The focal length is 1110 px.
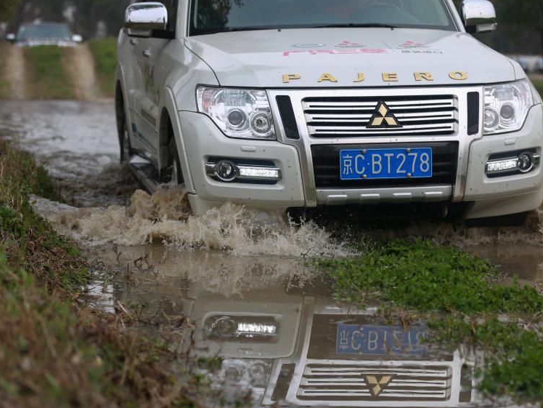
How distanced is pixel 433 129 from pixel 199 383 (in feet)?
9.00

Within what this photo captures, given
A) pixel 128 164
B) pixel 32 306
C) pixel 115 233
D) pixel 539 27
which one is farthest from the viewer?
pixel 539 27

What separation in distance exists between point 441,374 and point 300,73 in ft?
8.26

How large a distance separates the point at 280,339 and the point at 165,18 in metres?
3.15

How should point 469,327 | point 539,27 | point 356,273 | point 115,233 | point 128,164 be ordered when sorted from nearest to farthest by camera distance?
point 469,327, point 356,273, point 115,233, point 128,164, point 539,27

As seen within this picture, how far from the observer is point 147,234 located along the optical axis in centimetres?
664

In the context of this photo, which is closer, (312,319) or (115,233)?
(312,319)

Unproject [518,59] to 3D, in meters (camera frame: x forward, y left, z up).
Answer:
(76.57, -17.26, 10.09)

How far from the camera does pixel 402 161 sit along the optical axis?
6.08m

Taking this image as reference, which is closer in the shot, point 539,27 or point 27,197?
point 27,197

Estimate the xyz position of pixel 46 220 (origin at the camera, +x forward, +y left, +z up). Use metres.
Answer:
(6.87, 1.38, -0.10)

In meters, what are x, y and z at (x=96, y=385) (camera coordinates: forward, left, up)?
(3.11, 0.49, -0.50)

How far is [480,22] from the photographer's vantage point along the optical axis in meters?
7.61

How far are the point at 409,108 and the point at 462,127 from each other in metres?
0.32

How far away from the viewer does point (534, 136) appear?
6.40 metres

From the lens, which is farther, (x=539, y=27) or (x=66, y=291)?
(x=539, y=27)

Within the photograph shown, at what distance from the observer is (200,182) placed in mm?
6247

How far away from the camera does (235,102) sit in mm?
6183

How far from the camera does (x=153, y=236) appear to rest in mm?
6643

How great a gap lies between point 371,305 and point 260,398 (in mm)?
1425

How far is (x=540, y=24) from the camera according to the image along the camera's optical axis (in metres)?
51.0

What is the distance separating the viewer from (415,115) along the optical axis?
6129mm

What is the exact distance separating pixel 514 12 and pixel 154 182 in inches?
1816
